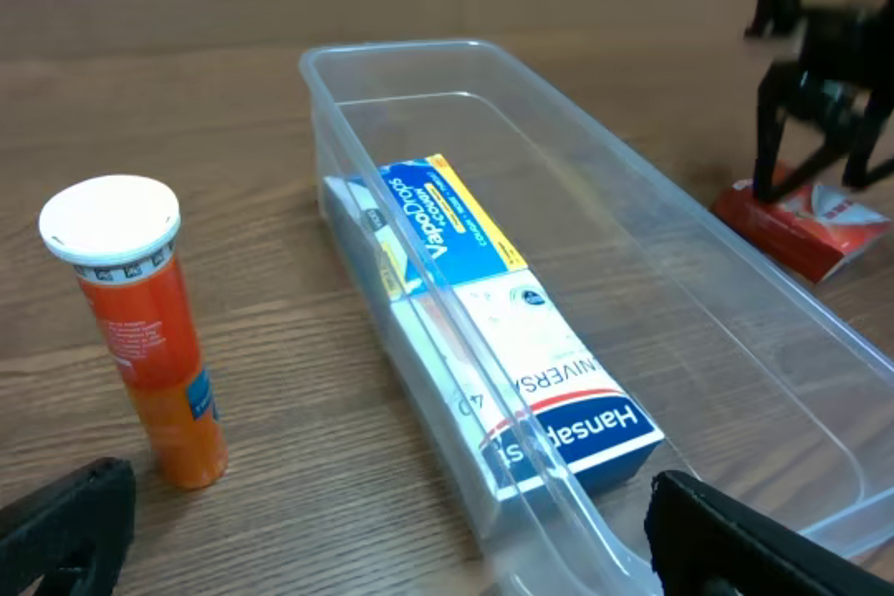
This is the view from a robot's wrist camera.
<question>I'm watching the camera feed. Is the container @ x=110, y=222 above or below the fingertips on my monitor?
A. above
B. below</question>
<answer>A</answer>
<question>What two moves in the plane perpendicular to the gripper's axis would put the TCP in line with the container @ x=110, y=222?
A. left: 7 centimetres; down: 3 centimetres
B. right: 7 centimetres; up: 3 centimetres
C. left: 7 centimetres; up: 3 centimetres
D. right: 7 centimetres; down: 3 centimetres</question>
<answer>C</answer>
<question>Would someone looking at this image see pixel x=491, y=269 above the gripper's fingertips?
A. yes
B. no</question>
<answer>A</answer>
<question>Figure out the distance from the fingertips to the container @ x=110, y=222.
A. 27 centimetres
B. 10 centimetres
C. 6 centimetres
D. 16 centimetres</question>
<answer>B</answer>
